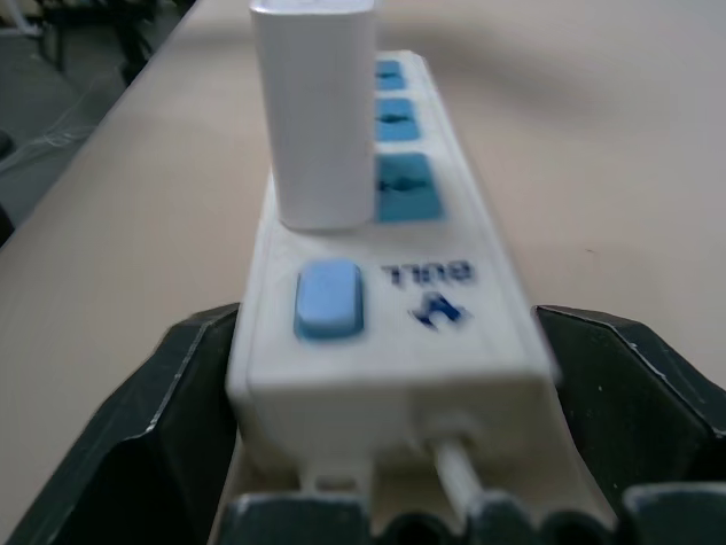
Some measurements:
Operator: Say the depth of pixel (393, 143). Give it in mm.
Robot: 138 millimeters
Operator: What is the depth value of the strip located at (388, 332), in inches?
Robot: 3.3 inches
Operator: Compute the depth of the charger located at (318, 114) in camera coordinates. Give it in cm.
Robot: 8.9 centimeters
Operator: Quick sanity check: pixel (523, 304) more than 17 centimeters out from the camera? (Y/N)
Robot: N
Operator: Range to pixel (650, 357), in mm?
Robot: 67 millimeters
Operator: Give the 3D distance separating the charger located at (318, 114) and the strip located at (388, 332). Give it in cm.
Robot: 4.5 centimeters
